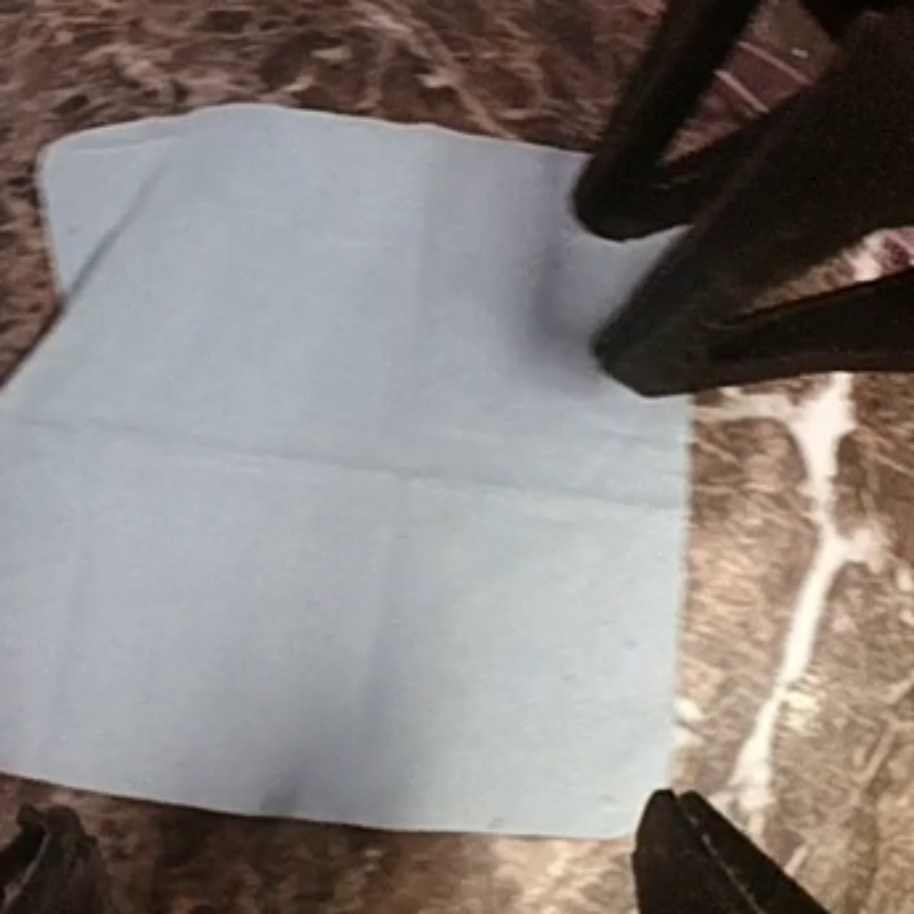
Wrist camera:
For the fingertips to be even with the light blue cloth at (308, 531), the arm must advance 2.7 inches.
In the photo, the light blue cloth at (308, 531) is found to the left of the gripper.
